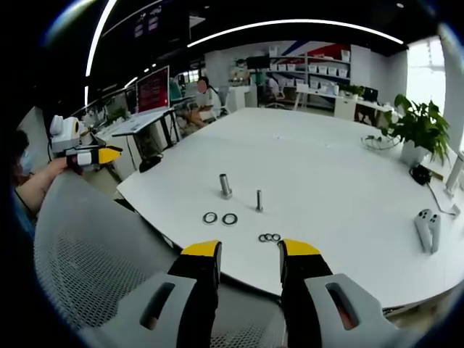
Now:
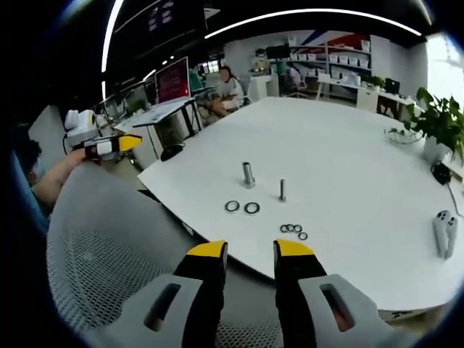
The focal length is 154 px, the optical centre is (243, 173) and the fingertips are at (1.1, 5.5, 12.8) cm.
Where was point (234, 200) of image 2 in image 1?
[212, 211]
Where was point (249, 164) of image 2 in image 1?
[225, 175]
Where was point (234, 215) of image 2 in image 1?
[212, 227]
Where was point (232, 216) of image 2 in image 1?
[210, 227]
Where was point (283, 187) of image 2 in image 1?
[260, 198]
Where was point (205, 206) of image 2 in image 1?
[184, 218]
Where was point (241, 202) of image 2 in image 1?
[218, 213]
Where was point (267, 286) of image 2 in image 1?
[249, 294]
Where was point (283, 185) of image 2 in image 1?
[260, 195]
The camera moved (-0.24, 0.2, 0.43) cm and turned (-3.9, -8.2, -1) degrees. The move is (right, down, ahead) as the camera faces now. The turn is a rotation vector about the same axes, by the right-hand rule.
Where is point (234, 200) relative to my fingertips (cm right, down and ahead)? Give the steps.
Same point in image 1: (212, 211)
Lens distortion: small
With the camera's turn undone = (212, 211) rotated by (3.9, 8.2, 1) degrees = (234, 199)
Parallax in y = 199 - 200 = -1 px, too small to triangulate
Depth by eye ~ 37.2 cm
Right of the camera = (x - centre x) * depth / focal length = (234 - 243) * 37.2 / 154 = -2.2 cm
Down from the camera = (y - centre y) * depth / focal length = (200 - 173) * 37.2 / 154 = 6.5 cm
Offset = (right, down, depth) - fingertips = (-2.2, 6.5, 37.2) - (1.1, 5.5, 12.8) = (-3.3, 1.0, 24.4) cm
Is that point where the fingertips would close? no
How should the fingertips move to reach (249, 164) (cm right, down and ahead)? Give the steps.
Same point in image 1: (225, 175)
Lens distortion: small
With the camera's turn undone = (225, 175) rotated by (3.9, 8.2, 1) degrees = (247, 164)
Parallax in x = 247 - 249 = -2 px, too small to triangulate
Depth by eye ~ 36.8 cm
Right of the camera ~ 1.4 cm
Down from the camera ~ -2.3 cm
Offset = (right, down, depth) - fingertips = (1.4, -2.3, 36.8) - (1.1, 5.5, 12.8) = (0.3, -7.8, 24.0) cm
Is that point where the fingertips would close? no
